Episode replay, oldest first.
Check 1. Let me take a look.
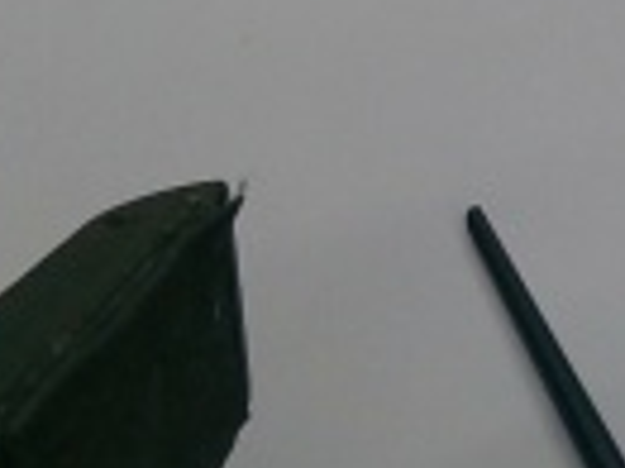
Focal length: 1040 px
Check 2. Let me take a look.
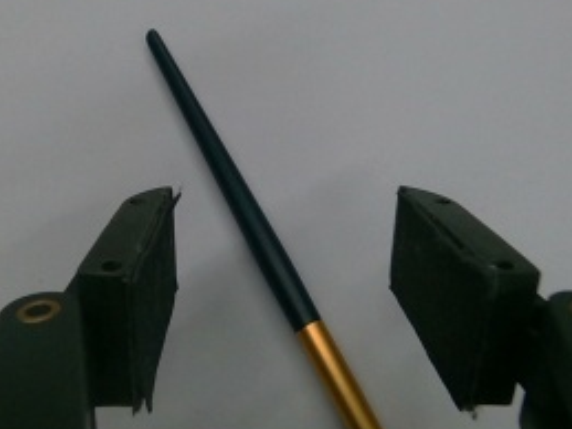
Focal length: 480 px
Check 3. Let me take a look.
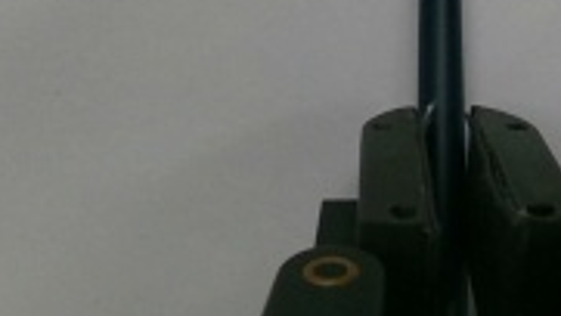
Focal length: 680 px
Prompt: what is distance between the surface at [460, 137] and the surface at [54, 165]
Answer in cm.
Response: 7.1

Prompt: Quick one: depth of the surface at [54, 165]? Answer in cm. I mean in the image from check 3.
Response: 12.4

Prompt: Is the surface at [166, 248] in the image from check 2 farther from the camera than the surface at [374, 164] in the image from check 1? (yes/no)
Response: no

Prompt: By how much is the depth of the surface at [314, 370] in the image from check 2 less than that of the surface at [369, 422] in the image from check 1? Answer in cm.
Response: 9.8

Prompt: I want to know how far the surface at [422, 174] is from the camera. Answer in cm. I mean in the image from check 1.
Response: 26.2

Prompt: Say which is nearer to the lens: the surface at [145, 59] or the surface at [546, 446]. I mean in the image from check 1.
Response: surface at [546, 446]

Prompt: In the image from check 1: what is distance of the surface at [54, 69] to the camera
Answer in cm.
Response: 30.2

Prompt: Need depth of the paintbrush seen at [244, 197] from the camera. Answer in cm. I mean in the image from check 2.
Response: 13.5

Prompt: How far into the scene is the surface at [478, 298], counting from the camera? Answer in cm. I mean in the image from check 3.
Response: 8.5

